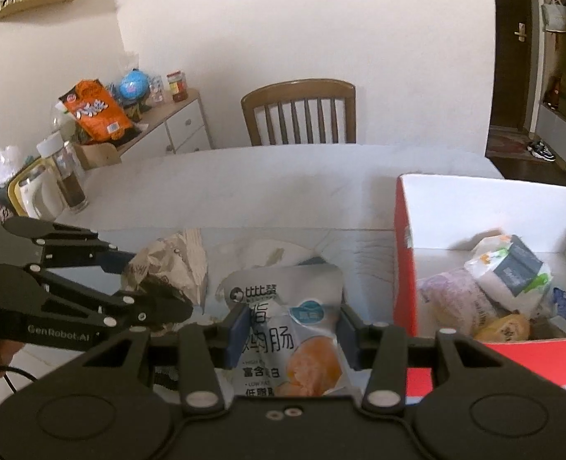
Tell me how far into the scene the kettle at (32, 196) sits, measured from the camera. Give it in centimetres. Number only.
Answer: 55.5
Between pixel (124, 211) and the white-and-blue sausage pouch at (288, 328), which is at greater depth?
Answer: pixel (124, 211)
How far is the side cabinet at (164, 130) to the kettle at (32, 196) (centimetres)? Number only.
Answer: 60.0
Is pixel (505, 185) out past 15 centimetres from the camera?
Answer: yes
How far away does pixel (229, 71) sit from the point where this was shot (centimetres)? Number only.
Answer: 119.4
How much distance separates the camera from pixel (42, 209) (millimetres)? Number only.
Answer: 595
